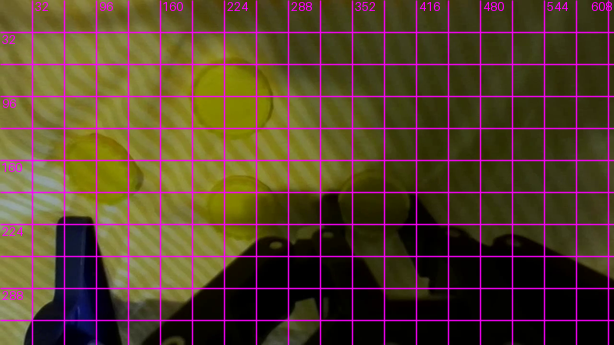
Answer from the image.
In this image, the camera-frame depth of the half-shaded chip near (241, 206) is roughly 6 inches.
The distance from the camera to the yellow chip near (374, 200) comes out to 6 inches.
